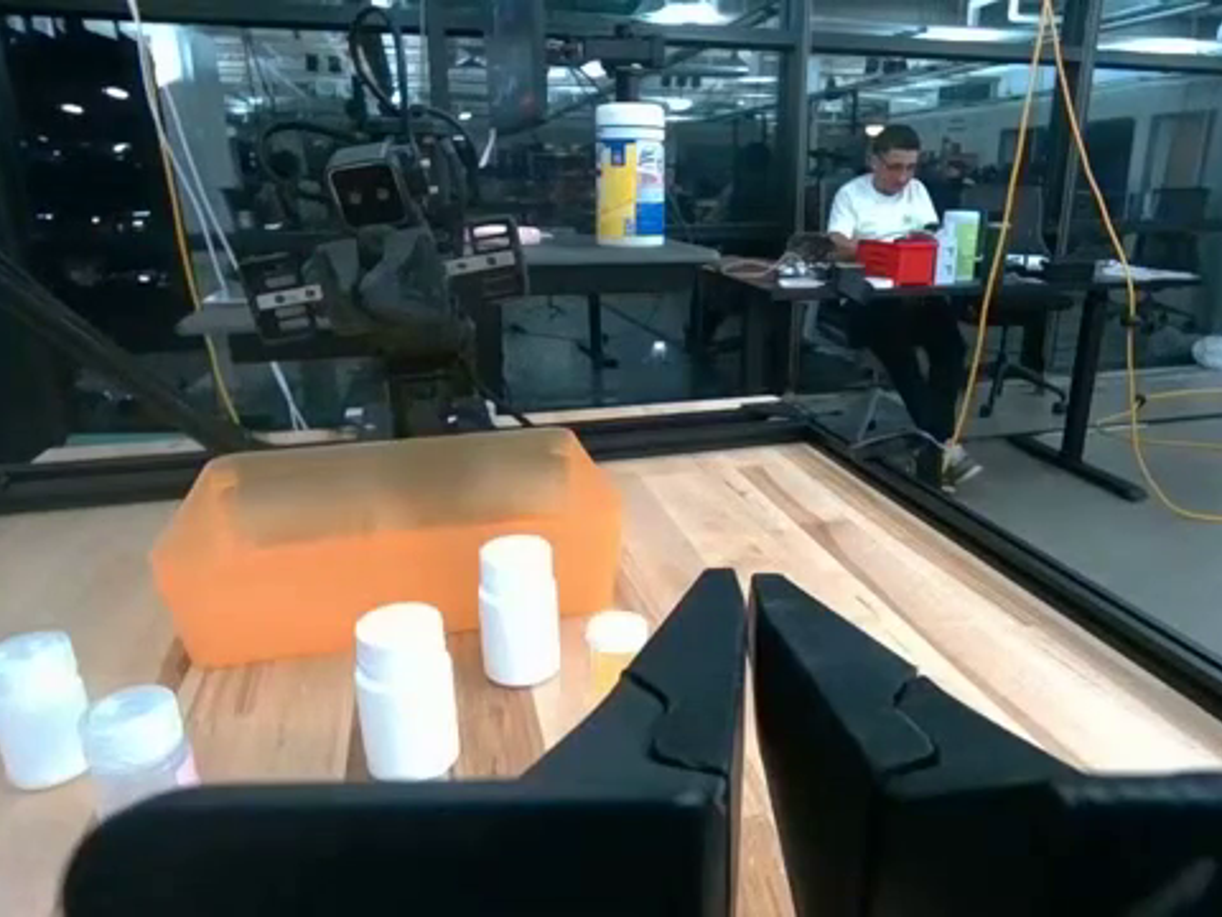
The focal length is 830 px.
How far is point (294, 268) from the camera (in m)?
0.53
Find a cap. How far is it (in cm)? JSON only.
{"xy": [133, 729], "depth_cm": 30.0}
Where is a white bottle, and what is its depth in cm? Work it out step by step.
Pixel: (36, 701)
Edge pixels: (16, 635), (60, 781)
Size in pixels = sqrt((60 - 16)**2 + (781 - 635)**2) = 152 px
True size ~ 6.7 cm
Depth = focal length * true size / size in pixels = 830 * 6.7 / 152 = 36.6 cm
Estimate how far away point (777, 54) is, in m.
3.64
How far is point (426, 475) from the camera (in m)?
0.62
